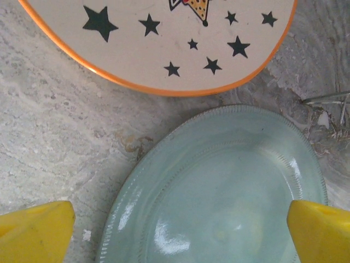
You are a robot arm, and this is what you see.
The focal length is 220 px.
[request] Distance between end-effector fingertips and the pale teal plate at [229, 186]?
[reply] 10.9 centimetres
